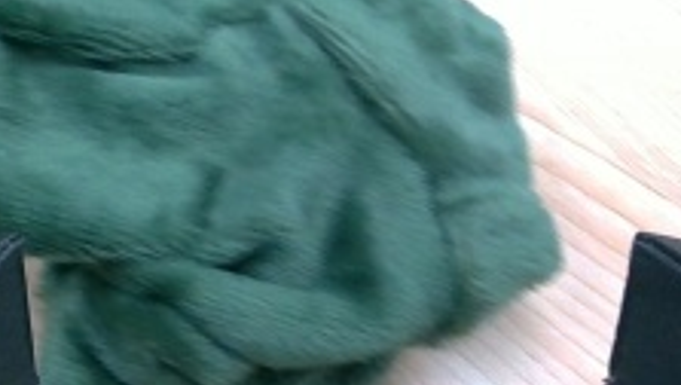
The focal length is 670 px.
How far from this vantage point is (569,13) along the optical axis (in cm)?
22.3

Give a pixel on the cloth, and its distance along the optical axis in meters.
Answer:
[215,172], 0.120 meters

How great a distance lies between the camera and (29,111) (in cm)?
11.2

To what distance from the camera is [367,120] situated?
13.3cm

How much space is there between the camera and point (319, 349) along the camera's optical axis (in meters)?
0.113

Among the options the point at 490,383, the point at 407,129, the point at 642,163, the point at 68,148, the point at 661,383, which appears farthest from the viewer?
the point at 642,163

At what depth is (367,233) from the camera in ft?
0.404

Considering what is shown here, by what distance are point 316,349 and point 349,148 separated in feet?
0.131

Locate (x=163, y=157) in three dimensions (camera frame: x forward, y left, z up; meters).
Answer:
(0.119, 0.032, 0.006)

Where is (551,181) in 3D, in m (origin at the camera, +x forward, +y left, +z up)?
(0.190, -0.057, 0.003)

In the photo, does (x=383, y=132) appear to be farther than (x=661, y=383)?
Yes

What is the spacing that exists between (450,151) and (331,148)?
0.024m

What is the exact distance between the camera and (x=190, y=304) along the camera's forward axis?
111 mm

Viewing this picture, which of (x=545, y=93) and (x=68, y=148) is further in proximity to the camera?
(x=545, y=93)

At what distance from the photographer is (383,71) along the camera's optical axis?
13.6 cm

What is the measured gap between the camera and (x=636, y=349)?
0.093 metres

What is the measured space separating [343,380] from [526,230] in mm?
48

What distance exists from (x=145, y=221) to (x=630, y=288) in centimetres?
7.4
